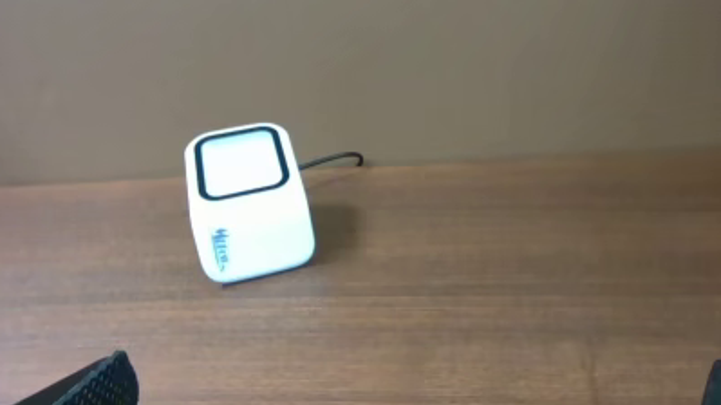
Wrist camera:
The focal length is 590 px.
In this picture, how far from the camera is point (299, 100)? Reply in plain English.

The depth is 0.617 meters.

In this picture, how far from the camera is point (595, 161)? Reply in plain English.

The depth is 0.579 meters.

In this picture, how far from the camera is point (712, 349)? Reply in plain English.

The depth is 0.338 meters.

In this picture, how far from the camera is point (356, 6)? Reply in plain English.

The depth is 0.557 meters.

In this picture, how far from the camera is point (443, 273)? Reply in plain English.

The depth is 0.447 meters.

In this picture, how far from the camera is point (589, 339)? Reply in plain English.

The depth is 0.363 meters.

